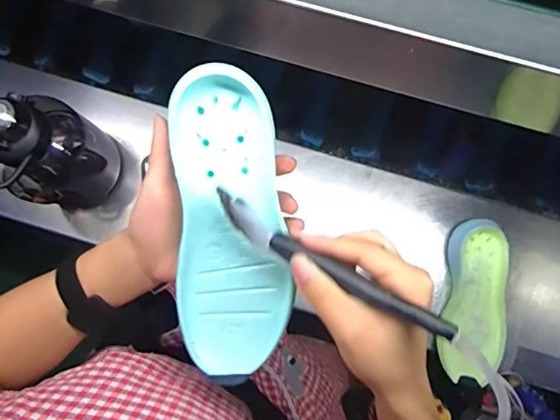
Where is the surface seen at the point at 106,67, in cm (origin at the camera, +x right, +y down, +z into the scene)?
(-31.2, -25.6, 86.6)

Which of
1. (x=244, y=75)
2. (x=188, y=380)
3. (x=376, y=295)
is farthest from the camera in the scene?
(x=188, y=380)

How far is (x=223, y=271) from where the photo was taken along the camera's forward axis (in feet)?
1.20

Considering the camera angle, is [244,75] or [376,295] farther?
[244,75]

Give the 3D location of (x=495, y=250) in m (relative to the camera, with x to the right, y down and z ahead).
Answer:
(0.311, 0.058, 0.693)

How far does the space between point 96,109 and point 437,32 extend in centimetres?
60.9

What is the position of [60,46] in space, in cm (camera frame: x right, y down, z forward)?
(-38.3, -28.5, 83.9)

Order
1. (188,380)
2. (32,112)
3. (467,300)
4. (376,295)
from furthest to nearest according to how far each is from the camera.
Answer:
(467,300)
(32,112)
(188,380)
(376,295)

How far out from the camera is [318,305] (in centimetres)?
28.2

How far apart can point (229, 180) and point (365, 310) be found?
0.14 m

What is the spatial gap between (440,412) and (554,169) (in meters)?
0.62

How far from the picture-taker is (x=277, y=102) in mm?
868

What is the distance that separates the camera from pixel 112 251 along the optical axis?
373 mm

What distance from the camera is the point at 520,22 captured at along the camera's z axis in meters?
0.32

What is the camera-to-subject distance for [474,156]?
0.87 meters

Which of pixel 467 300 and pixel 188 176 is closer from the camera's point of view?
pixel 188 176

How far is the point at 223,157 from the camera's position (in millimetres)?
348

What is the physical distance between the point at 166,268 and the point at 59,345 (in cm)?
11.3

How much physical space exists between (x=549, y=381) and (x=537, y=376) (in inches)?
0.66

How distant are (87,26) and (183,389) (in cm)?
68.7

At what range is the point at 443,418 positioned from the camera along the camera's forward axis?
321mm

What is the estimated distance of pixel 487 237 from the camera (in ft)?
2.28

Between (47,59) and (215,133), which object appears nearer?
(215,133)
